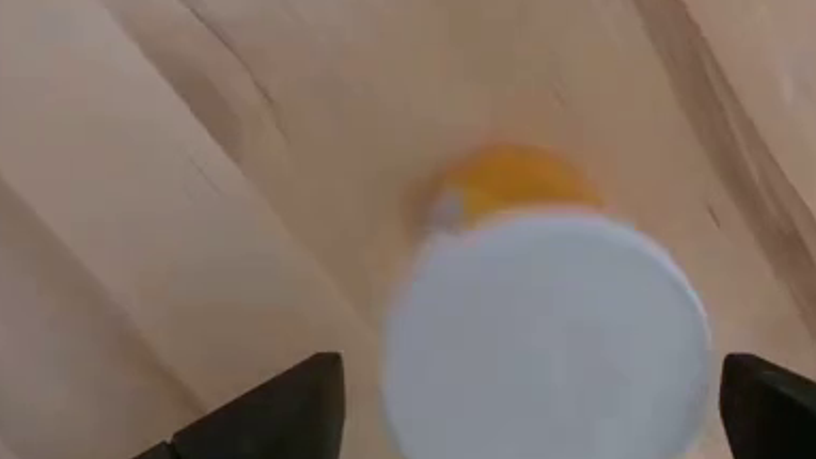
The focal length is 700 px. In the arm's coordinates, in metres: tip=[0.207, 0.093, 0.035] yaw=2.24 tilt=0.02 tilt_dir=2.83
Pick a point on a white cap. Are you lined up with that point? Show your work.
White cap: at (554, 383)
Spot straight below the gripper: (543, 379)
Offset right in the picture ≈ 0.000 m
Offset up in the picture ≈ 0.009 m
Picture right, in the arm's axes = (cos(yaw), sin(yaw)) = (cos(2.24), sin(2.24)) = (-0.620, 0.784)
Picture up, in the arm's axes = (-sin(yaw), cos(yaw)) = (-0.784, -0.620)
Move = offset right × picture right + offset up × picture up = 0.000 × (-0.620, 0.784) + 0.009 × (-0.784, -0.620) = (-0.007, -0.006) m
New position = tip + move = (0.207, 0.093) + (-0.007, -0.006) = (0.200, 0.087) m
Distance to move = √((-0.007)² + (-0.006)²) = 0.009 m
Lined up (within 0.02 m)? 0.009 < 0.02, so yes
